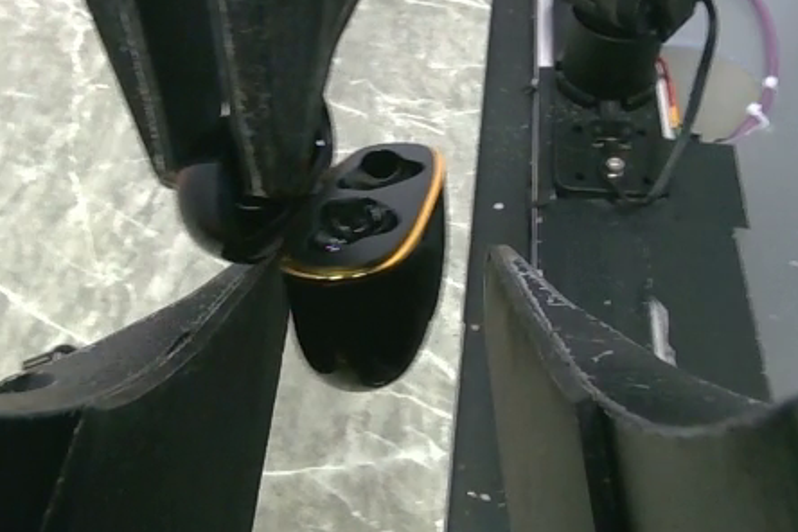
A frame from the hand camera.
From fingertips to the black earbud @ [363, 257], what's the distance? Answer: 4.0 cm
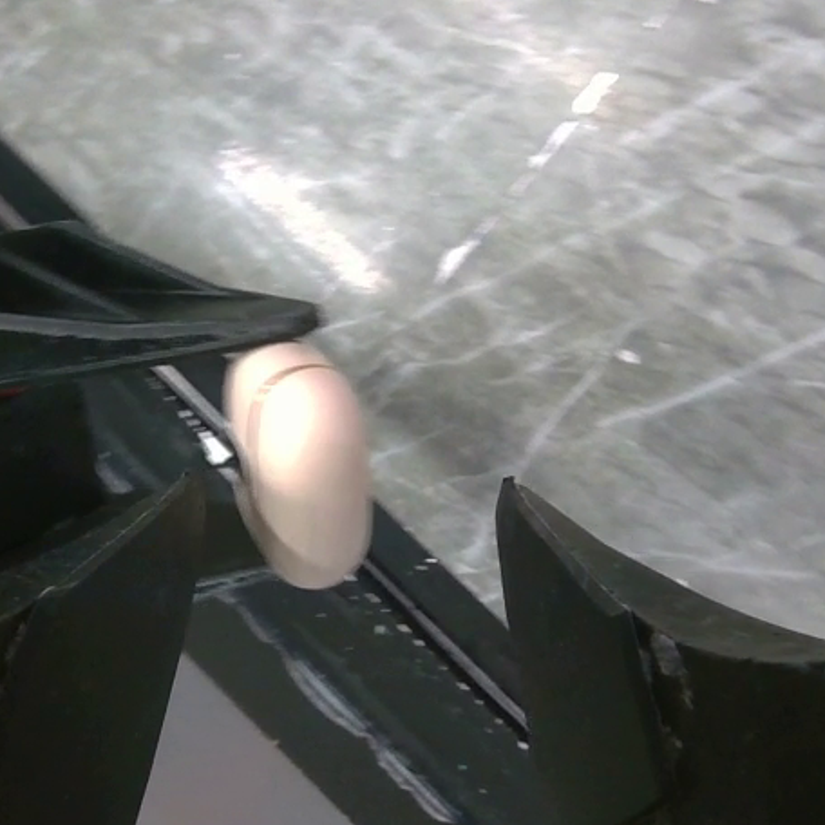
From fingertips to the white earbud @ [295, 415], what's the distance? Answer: 2.3 cm
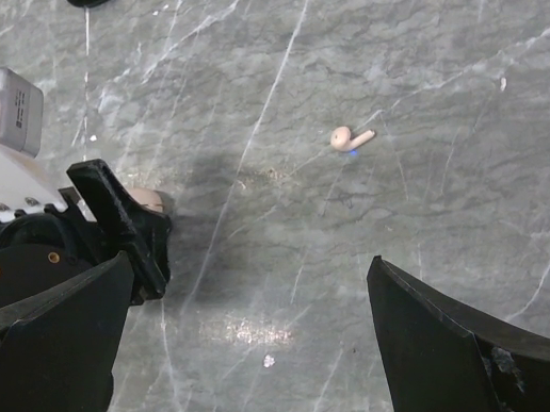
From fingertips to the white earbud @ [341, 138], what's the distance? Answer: 18.5 cm
